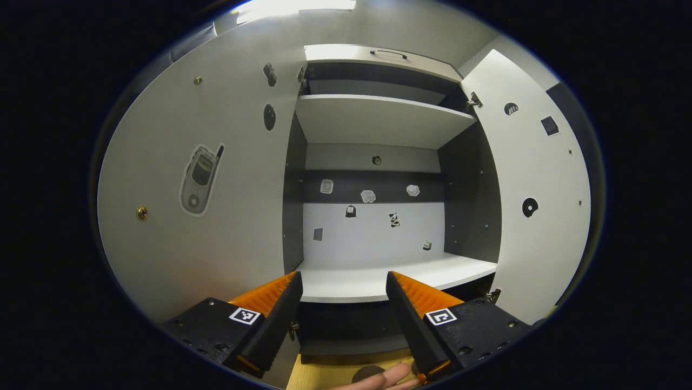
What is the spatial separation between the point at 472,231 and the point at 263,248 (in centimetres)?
50.3

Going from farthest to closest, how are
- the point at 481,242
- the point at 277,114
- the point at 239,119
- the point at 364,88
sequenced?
the point at 364,88 → the point at 481,242 → the point at 277,114 → the point at 239,119

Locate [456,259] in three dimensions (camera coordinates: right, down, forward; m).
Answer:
(0.329, 0.208, 0.411)

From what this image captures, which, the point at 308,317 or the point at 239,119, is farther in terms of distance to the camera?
the point at 308,317

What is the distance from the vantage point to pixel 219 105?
0.087 meters

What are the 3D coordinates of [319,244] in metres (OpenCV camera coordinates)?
(-0.085, 0.170, 0.533)

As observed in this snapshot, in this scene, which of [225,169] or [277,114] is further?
[277,114]

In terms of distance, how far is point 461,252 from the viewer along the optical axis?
0.429 m

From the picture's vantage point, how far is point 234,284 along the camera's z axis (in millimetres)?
111

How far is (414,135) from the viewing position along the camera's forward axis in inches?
19.13

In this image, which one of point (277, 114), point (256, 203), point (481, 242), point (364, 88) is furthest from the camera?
point (364, 88)

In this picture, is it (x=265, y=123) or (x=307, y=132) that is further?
(x=307, y=132)

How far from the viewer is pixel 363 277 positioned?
35.7 centimetres

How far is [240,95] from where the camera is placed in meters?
0.113

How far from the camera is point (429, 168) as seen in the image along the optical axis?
568mm

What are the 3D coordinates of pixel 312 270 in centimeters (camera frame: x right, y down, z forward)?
(-8.5, 21.2, 40.4)

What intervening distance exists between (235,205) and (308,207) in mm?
416

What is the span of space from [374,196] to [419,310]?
1.602 ft

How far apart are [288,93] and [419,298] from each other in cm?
36.0

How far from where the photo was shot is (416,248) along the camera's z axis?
1.753 ft

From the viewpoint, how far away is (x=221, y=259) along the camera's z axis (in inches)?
3.99

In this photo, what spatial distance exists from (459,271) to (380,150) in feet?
1.592

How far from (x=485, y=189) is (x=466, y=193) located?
0.288 feet
